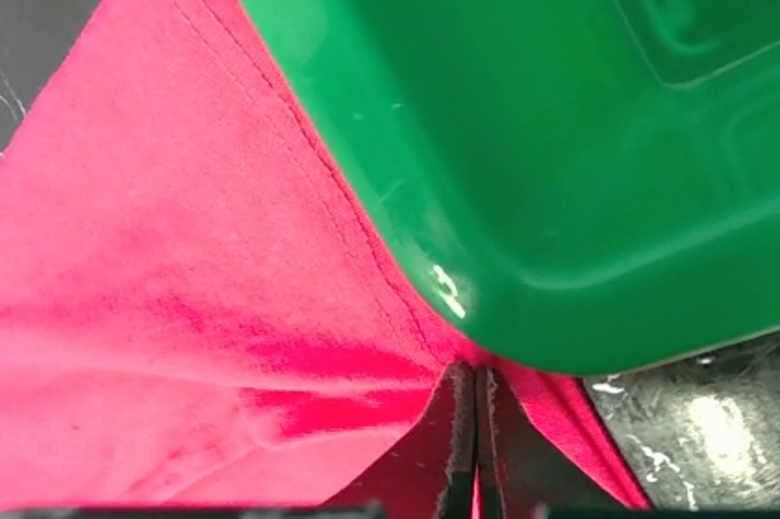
**Seen through the front of a slide of this image, which side holds the green tray at 654,97, right or left? Return JSON.**
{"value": "right"}

**Taking max over x of the image's centre point and the green tray at 654,97, which would be picked, the centre or the object? Return JSON.**
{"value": "the object"}

